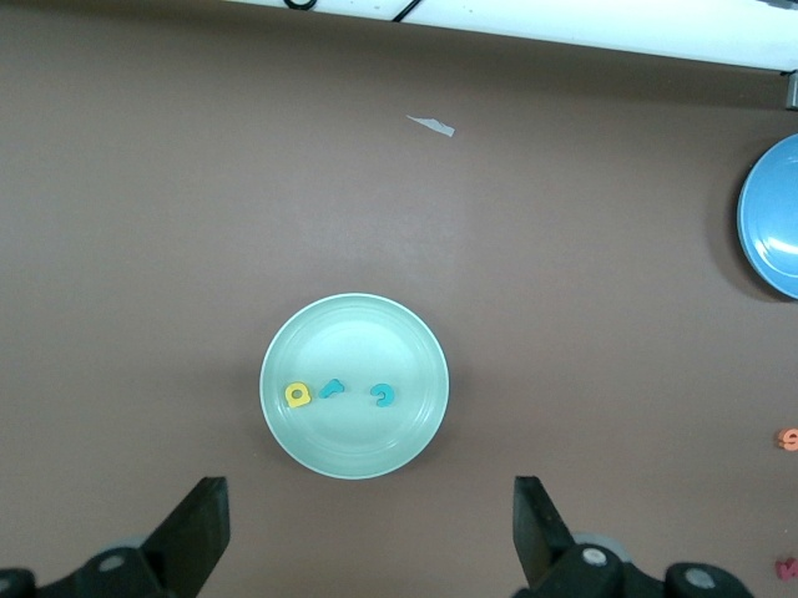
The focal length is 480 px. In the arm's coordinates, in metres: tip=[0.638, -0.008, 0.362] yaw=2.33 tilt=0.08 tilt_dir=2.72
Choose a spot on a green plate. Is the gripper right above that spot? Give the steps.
Green plate: pixel (364, 341)
Going straight down, the gripper lands at: (368, 343)
Error right in the picture: about -0.005 m
Error up in the picture: about 0.002 m
Picture right, in the arm's axes = (cos(yaw), sin(yaw)) = (cos(2.33), sin(2.33)) = (-0.688, 0.725)
Picture up, in the arm's axes = (-sin(yaw), cos(yaw)) = (-0.725, -0.688)
Move = error right * picture right + error up * picture up = -0.005 * (-0.688, 0.725) + 0.002 * (-0.725, -0.688) = (0.002, -0.005) m
Goal = tip + move = (0.638, -0.008) + (0.002, -0.005) = (0.640, -0.013) m
Distance to move = sqrt(0.002^2 + (-0.005)^2) = 0.005 m
Lined up (within 0.02 m)? 0.005 < 0.02, so yes
